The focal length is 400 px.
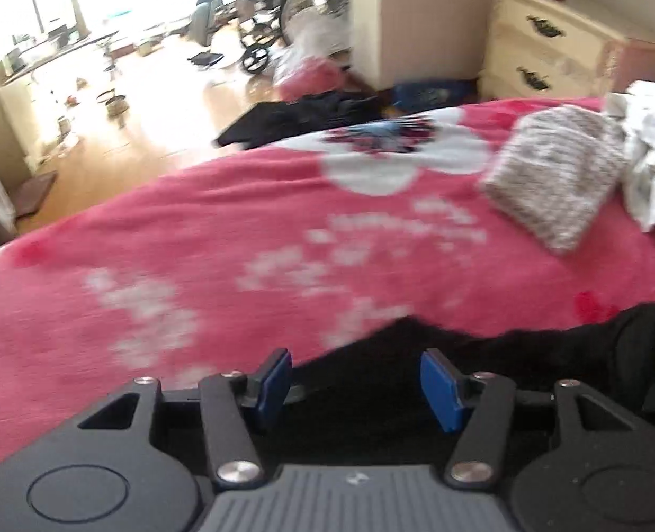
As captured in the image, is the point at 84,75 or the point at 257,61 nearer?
the point at 257,61

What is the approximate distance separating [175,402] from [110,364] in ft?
0.783

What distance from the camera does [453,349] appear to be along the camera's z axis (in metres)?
0.268

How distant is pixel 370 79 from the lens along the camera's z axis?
1445 mm

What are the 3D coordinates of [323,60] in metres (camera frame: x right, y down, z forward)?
(-0.028, -0.815, 1.428)

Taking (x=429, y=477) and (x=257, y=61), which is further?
(x=257, y=61)

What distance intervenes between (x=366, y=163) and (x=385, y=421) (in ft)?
0.889

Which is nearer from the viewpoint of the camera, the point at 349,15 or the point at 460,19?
the point at 460,19

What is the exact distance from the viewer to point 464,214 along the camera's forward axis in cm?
36.7

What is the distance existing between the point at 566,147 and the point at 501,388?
411 millimetres

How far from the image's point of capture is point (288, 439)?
0.245 m

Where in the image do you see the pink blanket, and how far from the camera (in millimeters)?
[194,245], 354 millimeters

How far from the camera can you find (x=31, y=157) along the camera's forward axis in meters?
1.378

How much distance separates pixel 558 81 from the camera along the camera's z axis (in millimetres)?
946

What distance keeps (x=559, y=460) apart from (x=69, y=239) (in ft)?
1.510

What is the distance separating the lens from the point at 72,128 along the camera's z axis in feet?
5.382

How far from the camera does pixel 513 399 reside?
0.086 meters

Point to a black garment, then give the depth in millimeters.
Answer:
[486, 357], 261 millimeters

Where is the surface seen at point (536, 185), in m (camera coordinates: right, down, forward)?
(0.214, -0.084, 0.364)
